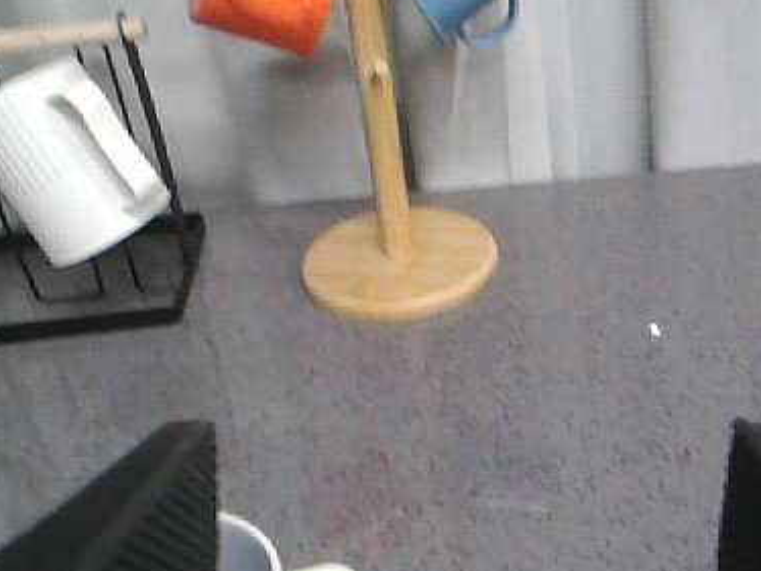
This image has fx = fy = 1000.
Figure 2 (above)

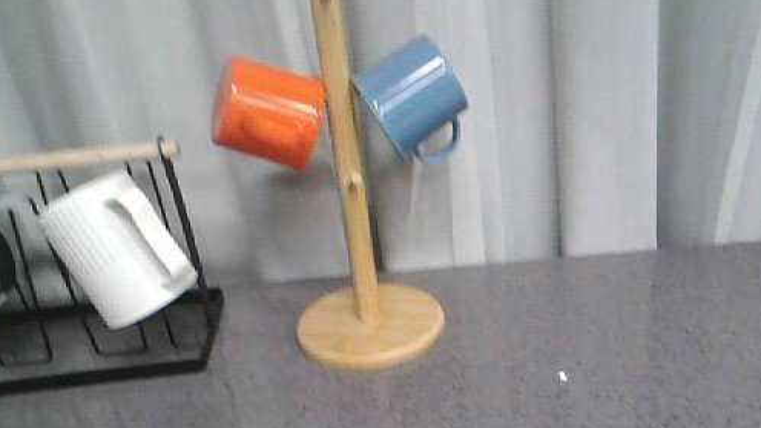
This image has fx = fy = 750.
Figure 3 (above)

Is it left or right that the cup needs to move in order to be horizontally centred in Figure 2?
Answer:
right
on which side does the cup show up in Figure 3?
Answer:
left
